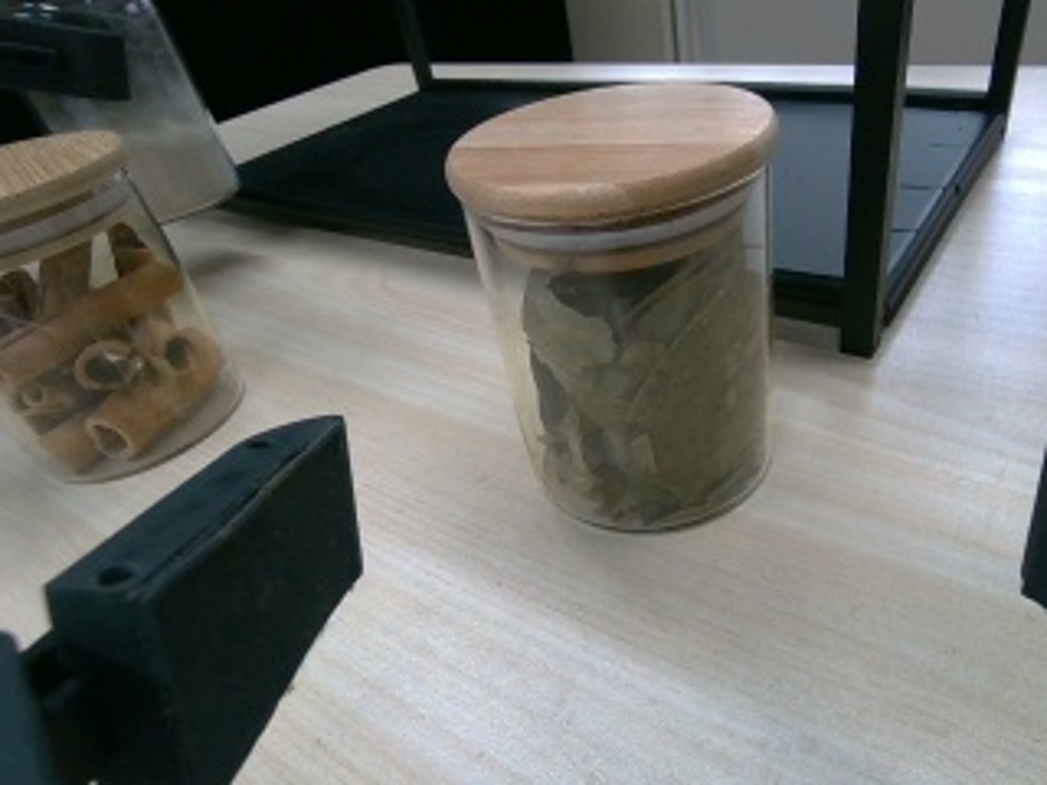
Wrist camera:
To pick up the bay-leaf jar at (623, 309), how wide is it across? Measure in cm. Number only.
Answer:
6.1
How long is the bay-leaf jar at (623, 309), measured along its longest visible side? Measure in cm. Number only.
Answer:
10.4
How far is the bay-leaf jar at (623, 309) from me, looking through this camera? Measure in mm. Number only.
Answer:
139
